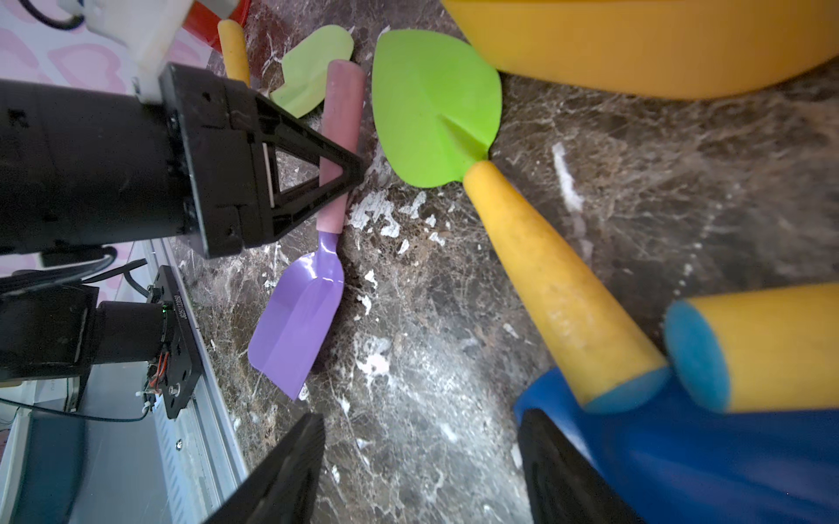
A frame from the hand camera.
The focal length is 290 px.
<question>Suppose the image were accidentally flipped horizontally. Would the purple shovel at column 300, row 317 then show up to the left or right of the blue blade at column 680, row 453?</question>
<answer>right</answer>
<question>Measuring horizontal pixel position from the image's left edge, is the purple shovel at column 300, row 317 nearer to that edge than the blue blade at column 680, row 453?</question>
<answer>yes</answer>
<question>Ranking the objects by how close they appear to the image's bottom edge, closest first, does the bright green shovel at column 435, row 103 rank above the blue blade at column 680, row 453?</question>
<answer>no</answer>
